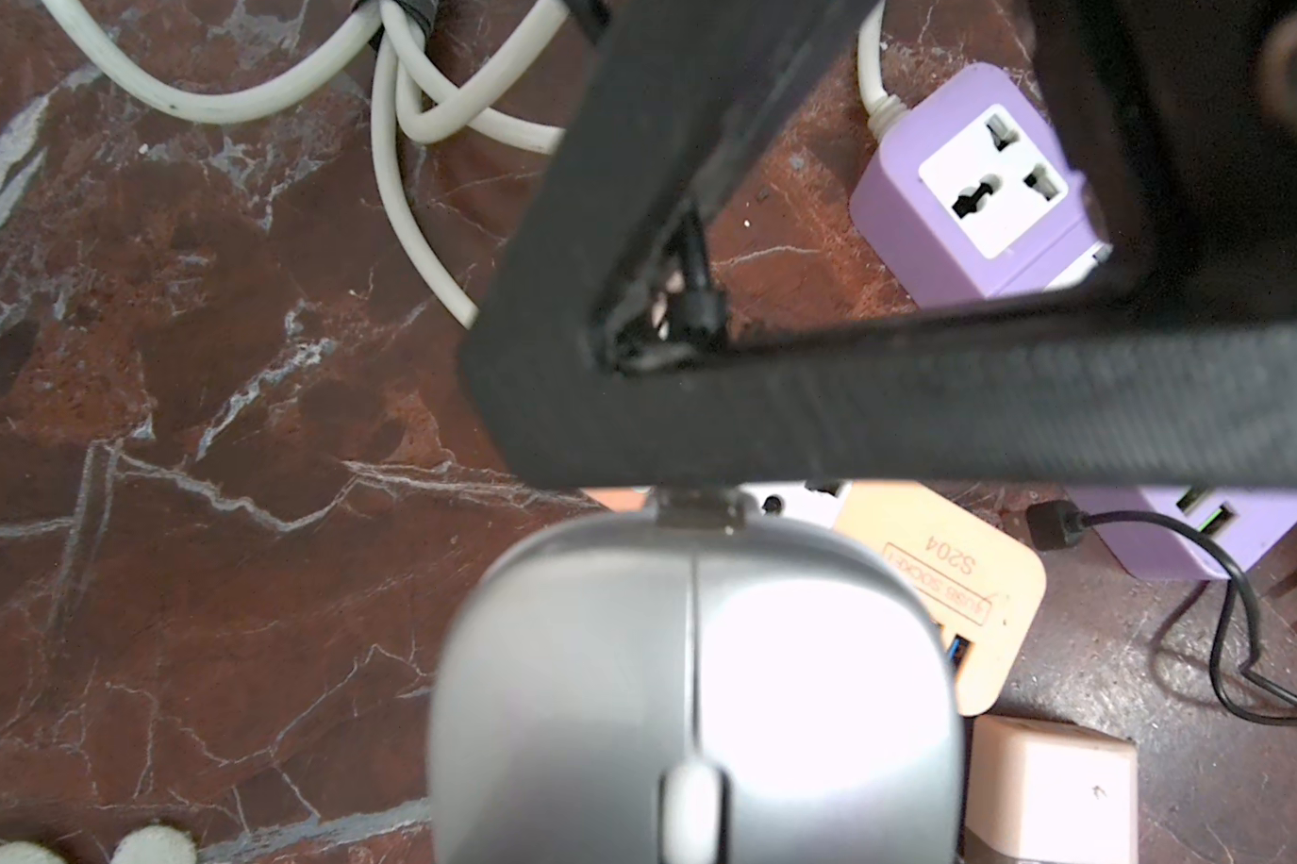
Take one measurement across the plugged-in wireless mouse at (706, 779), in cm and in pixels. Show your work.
Real size ≈ 5.1 cm
Edges: (429, 782), (959, 777)
Size in pixels = √((959 - 429)² + (782 - 777)²) = 530 px
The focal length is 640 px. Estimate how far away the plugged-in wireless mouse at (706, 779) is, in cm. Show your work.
Distance = focal length · real size / size in pixels = 640 · 5.1 / 530 = 6.2 cm
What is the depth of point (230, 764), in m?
0.197
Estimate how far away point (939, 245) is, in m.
0.189
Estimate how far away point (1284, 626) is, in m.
0.212
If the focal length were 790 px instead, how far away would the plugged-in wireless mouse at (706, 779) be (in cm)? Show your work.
Distance = focal length · real size / size in pixels = 790 · 5.1 / 530 = 7.6 cm
